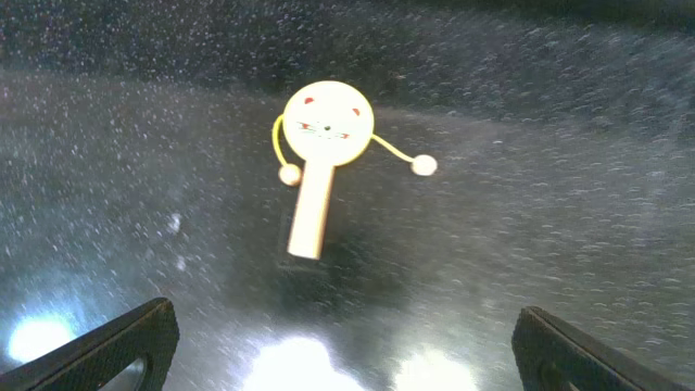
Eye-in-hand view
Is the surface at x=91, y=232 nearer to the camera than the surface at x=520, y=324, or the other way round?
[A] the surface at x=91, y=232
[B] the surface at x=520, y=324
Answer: B
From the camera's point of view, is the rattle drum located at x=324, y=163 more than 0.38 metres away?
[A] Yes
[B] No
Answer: B
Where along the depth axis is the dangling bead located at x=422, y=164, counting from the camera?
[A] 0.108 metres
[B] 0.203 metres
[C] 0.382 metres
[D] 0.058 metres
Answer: B
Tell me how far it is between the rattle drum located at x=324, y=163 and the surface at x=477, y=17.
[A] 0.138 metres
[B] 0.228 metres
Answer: A
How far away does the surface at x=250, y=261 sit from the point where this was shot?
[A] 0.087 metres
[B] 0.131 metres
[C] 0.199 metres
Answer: C
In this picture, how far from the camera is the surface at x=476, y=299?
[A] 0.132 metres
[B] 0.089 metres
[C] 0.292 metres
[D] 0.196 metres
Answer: D
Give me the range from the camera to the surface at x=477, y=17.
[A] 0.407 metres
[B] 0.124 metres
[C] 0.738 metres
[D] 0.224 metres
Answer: D
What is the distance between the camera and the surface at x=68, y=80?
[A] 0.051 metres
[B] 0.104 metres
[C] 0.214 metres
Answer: C
